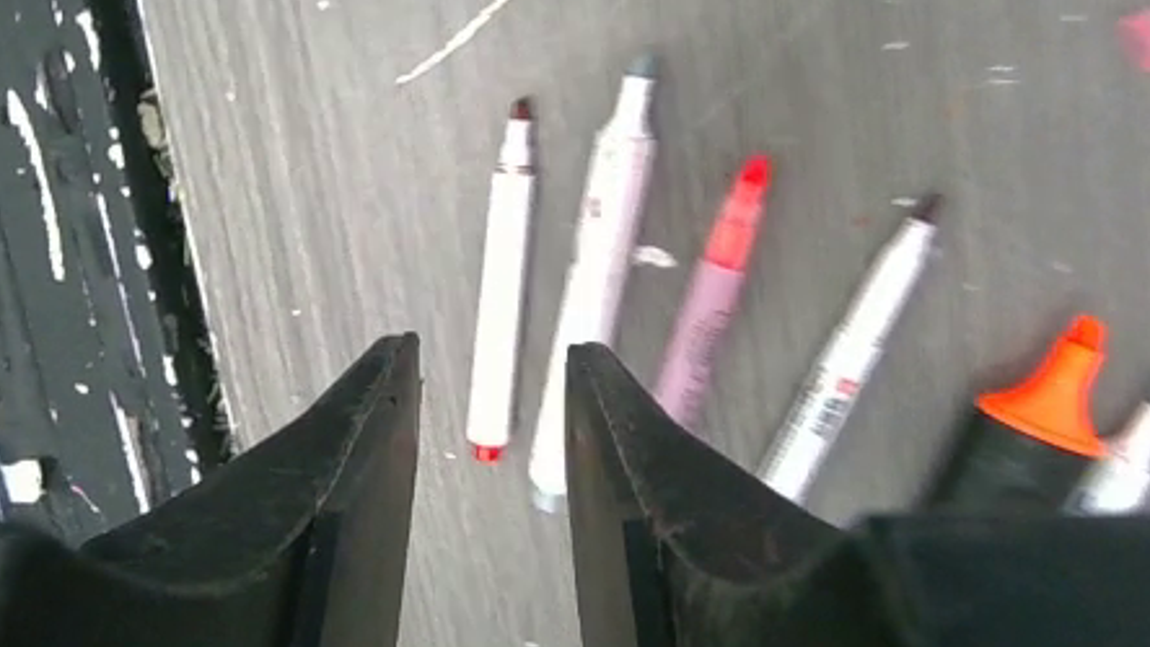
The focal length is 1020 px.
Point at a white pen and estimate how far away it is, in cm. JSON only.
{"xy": [498, 332], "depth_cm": 24.5}
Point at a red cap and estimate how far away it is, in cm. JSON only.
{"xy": [734, 234], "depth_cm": 22.8}
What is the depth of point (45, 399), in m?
0.274
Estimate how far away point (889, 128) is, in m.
0.224
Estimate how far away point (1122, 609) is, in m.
0.032
